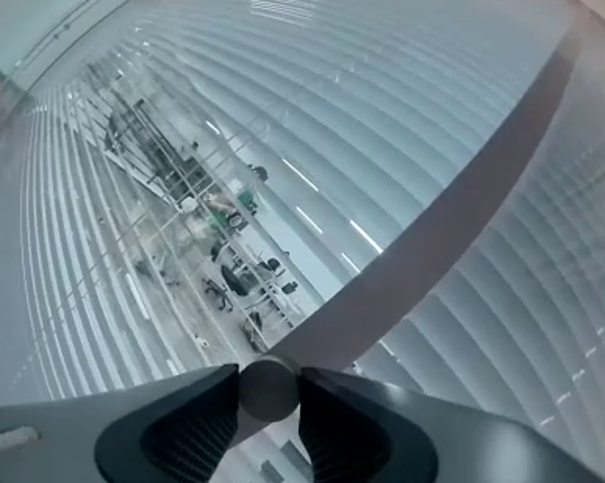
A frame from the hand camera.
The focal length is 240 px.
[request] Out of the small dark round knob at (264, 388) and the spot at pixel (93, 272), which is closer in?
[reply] The small dark round knob at (264, 388)
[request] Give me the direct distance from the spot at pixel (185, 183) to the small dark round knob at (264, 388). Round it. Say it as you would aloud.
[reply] Nineteen centimetres
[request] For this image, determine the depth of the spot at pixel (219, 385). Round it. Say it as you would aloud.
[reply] Eight centimetres
